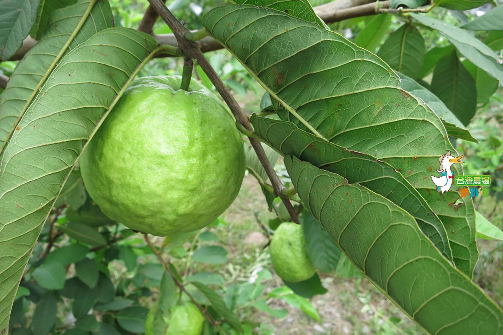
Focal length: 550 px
Question: does the guava fruit at (164,157) exceed 24 inches in distance from the camera
A: Yes
B: No
Answer: B: No

Question: I need to know if the fruit stem at (186,73) is closer than 30 inches to the camera.
A: No
B: Yes
Answer: B: Yes

Question: Would you say the spot at pixel (184,133) is behind the spot at pixel (460,235), depth-wise, from the camera's view?
A: Yes
B: No
Answer: A: Yes

Question: How far into the scene is the spot at pixel (424,164), counting from the camera?
A: 5.8 inches
B: 9.9 inches
Answer: B: 9.9 inches

Question: Estimate the camera's range to the spot at pixel (37,138).
A: 10.0 inches
B: 15.5 inches
Answer: A: 10.0 inches

Question: How far is the guava fruit at (164,157) from the fruit stem at (186,73)?
A: 2.3 inches
B: 1.1 inches
Answer: A: 2.3 inches

